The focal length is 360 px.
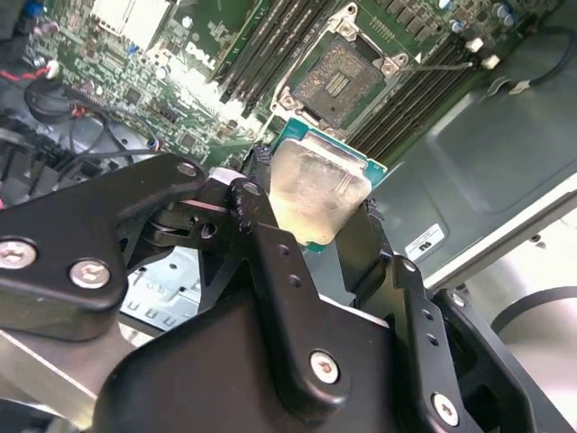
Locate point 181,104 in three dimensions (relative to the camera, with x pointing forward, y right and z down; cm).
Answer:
(30.7, -9.1, -9.5)

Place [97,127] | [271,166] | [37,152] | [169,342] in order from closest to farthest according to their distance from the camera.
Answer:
[169,342] < [271,166] < [37,152] < [97,127]

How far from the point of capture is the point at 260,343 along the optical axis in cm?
6.9

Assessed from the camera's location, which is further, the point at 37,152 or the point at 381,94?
the point at 381,94

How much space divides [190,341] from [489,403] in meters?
0.077

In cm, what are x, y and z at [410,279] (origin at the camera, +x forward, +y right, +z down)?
(11.2, 3.9, 2.0)

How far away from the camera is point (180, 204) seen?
0.099 metres

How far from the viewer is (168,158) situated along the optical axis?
0.105 metres

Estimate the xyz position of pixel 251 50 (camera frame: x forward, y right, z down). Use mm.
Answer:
(278, -27, -128)

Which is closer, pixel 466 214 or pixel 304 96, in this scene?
pixel 466 214

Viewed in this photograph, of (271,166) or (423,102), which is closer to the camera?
(271,166)

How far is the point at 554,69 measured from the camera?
235 millimetres

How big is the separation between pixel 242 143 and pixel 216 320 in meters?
0.274

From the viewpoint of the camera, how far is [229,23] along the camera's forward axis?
27.0cm

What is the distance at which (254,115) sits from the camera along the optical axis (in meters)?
0.311

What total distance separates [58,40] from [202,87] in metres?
0.116

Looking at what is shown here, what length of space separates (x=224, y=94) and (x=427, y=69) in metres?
0.166

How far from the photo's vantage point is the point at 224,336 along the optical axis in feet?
0.218

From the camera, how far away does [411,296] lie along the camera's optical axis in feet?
0.323

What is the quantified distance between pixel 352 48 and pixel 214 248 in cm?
22.9

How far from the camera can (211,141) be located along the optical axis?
12.85 inches

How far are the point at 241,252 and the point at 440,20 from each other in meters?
0.266

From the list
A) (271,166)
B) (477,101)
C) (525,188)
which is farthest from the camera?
(477,101)
